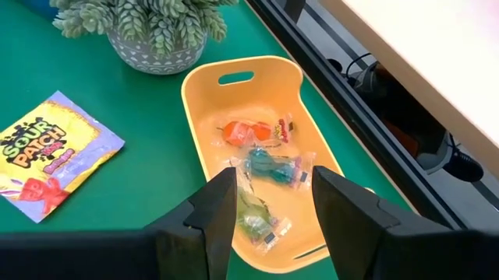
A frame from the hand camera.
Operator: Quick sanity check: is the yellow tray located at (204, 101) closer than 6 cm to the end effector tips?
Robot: Nope
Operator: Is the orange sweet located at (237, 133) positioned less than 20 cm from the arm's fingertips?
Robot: Yep
